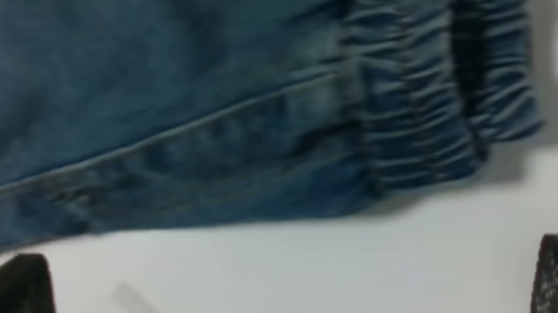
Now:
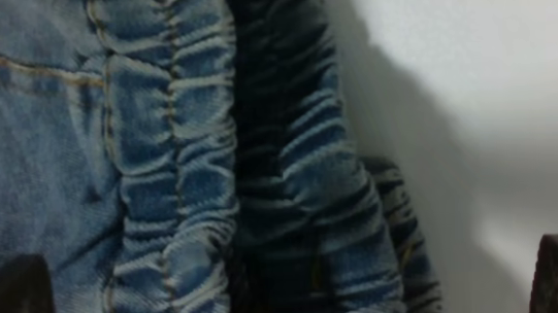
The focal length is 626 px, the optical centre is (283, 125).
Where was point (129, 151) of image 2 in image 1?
out of view
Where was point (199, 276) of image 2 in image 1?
[431, 15]
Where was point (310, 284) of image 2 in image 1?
[477, 55]
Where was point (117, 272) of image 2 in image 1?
[355, 16]
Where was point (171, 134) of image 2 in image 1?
out of view
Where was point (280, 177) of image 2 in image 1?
out of view
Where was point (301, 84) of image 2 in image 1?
out of view
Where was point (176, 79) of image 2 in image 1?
out of view
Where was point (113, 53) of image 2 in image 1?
out of view
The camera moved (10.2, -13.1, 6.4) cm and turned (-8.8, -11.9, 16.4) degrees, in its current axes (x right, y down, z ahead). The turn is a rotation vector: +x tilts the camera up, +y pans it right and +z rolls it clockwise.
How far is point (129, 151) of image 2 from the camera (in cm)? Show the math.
Match in image 1: out of view, so can't triangulate
Depth by eye: about 16.4 cm
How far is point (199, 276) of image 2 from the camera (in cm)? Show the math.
Match in image 1: (431, 15)
Lens distortion: small
Without the rotation = (431, 15) rotated by (8.8, 11.9, -16.4) degrees = (529, -161)
Disparity in y = -161 - 276 = -437 px
Pixels from centre = -161 - 125 = -286 px
Depth = (focal length * move down - pixels from centre * move ahead) / disparity = (626 * (-13.1) - (-286) * 6.4) / (-437) = (-8200.6 - (-1830.4)) / (-437) = -6370.2 / (-437) = 14.6 cm
